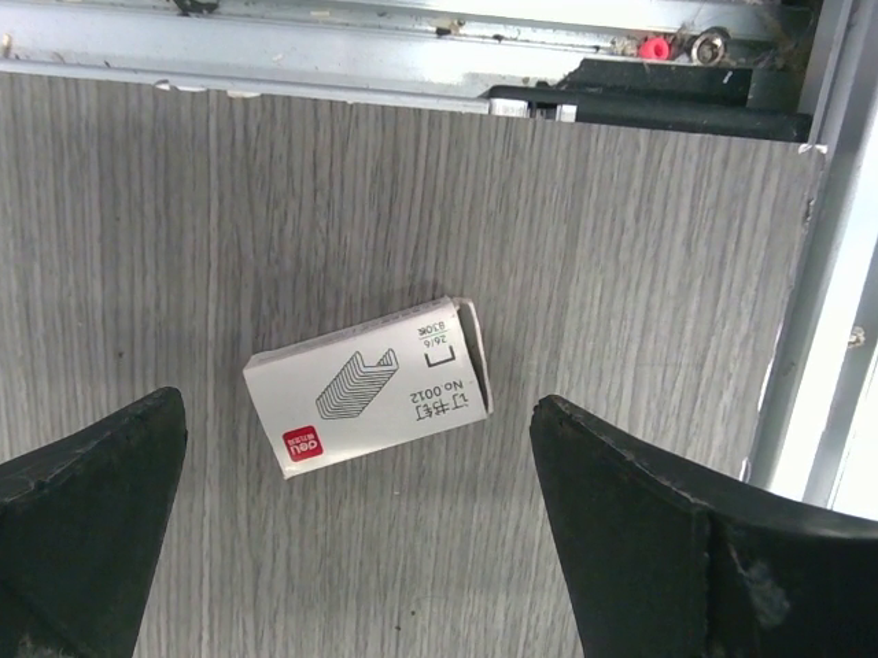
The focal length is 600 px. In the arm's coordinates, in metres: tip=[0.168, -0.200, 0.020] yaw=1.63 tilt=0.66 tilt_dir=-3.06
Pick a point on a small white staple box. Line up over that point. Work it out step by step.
Small white staple box: pixel (382, 383)
Going straight down, the gripper lands at: (356, 408)
Offset right in the image ≈ 0.007 m
Offset up in the image ≈ 0.009 m
Image right, in the arm's axes = (cos(yaw), sin(yaw)) = (cos(1.63), sin(1.63)) = (-0.059, 0.998)
Image up, in the arm's axes = (-sin(yaw), cos(yaw)) = (-0.998, -0.059)
Move = offset right × image right + offset up × image up = 0.007 × (-0.059, 0.998) + 0.009 × (-0.998, -0.059) = (-0.009, 0.006) m
Target = tip + move = (0.168, -0.200) + (-0.009, 0.006) = (0.159, -0.194) m
Distance to move = √((-0.009)² + 0.006²) = 0.011 m
Already lined up (within 0.02 m)? 0.011 < 0.02, so yes
